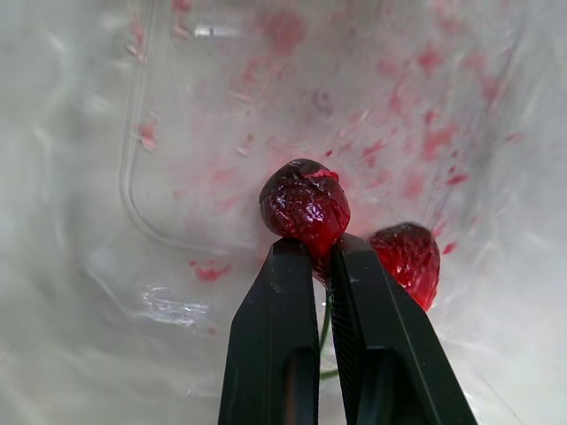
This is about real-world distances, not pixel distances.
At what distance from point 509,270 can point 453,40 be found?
8.6 cm

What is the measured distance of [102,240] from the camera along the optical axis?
0.342 ft

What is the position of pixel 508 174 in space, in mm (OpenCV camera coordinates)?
(79, -14, 120)

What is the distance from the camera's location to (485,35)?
0.11m

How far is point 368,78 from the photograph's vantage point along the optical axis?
10.8 centimetres

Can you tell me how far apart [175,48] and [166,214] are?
1.89 inches

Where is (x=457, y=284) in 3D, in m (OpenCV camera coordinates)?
(0.065, 0.027, 0.130)

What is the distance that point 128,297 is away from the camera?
0.11 meters

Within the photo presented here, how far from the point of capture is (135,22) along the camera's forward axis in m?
0.09

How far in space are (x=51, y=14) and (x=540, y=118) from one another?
0.15 m

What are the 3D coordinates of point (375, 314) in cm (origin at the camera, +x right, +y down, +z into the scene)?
(1.7, 1.9, 6.4)

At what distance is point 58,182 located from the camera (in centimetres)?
9.9

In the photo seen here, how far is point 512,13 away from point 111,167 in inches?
5.15

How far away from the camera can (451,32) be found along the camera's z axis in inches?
4.16

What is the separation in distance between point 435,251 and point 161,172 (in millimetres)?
93

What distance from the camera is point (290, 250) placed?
8.5 cm

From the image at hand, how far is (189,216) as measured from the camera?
107 millimetres
